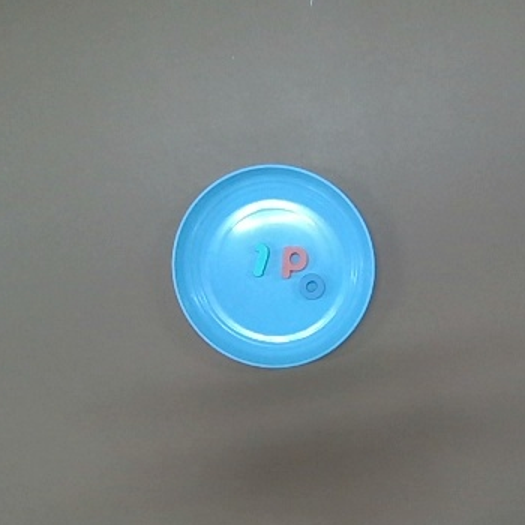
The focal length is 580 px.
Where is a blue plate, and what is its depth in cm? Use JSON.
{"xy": [273, 258], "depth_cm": 58.3}
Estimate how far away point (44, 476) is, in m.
0.63
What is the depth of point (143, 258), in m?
0.59
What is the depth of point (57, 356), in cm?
60.7
